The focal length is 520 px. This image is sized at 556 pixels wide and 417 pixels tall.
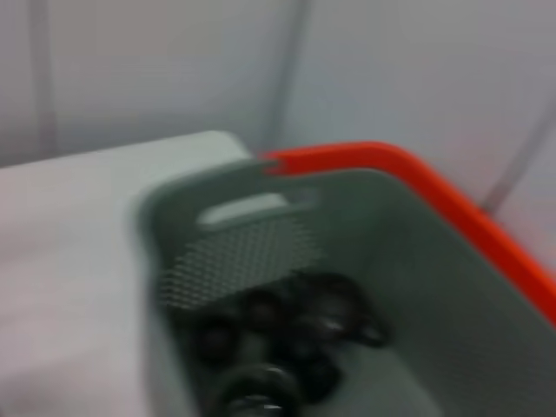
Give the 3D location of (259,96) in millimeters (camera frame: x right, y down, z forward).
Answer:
(-36, -170, 783)

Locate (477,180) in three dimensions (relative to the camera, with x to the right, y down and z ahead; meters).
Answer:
(0.162, -0.026, 0.441)

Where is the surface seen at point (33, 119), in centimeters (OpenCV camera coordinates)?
(-30.8, -11.3, 65.5)

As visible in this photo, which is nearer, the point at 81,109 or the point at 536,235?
the point at 536,235

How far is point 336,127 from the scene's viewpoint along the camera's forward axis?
630 millimetres

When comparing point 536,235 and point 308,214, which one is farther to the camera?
point 308,214

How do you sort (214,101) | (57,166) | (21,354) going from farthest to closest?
(214,101) → (57,166) → (21,354)

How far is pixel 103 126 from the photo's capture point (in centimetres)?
70.5

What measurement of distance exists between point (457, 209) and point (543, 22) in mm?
149

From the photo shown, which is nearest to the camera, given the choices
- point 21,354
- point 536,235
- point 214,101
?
point 536,235

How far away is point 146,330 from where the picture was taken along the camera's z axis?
0.388m

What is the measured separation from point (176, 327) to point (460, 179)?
288mm

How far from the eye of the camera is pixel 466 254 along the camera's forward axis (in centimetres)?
42.6

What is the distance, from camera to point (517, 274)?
15.41 inches

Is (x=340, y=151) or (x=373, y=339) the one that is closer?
(x=340, y=151)

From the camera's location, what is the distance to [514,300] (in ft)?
1.297

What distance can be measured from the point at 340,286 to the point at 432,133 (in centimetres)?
16.8

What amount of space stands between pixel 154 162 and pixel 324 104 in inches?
9.06

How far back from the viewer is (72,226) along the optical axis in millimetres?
580

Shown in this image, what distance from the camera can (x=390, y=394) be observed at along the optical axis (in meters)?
0.493

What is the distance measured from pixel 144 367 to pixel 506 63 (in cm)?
37.1

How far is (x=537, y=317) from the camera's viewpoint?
38.2cm

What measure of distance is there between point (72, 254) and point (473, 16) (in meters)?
0.443
